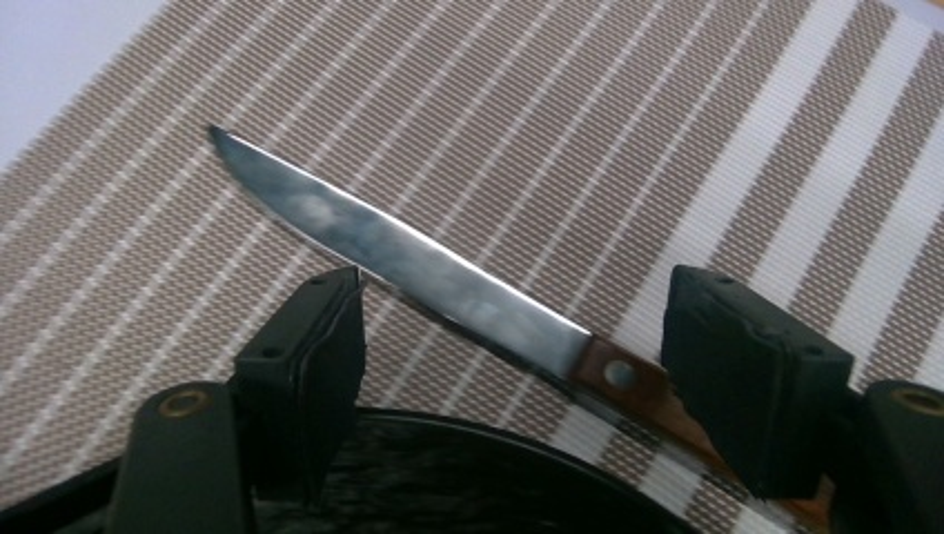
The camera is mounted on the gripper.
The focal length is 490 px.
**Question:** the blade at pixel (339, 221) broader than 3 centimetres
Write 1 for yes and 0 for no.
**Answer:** 0

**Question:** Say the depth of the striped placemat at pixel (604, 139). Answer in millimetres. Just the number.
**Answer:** 133

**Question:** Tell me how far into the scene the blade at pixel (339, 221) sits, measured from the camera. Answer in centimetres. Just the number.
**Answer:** 13

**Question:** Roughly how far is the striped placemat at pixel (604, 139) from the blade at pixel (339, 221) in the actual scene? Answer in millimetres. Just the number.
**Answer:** 75

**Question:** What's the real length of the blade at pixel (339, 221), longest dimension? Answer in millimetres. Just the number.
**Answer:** 108

